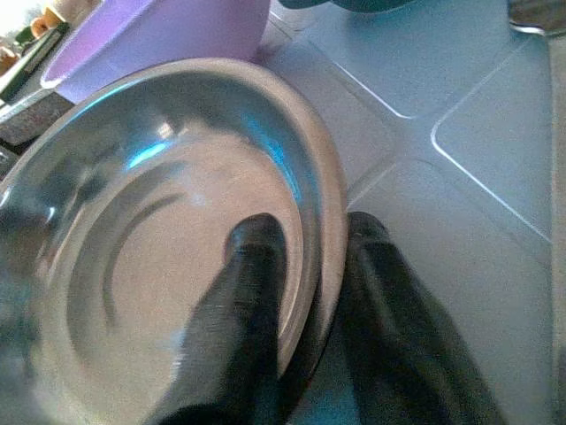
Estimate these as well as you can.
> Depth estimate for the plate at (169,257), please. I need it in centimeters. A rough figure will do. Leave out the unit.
14
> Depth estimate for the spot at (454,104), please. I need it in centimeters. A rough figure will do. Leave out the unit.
12
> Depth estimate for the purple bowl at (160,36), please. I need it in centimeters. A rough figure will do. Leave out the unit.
18
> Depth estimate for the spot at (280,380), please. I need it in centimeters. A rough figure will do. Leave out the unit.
7
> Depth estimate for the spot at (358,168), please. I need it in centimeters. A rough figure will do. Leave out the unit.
14
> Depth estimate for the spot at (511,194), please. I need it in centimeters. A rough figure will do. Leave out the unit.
10
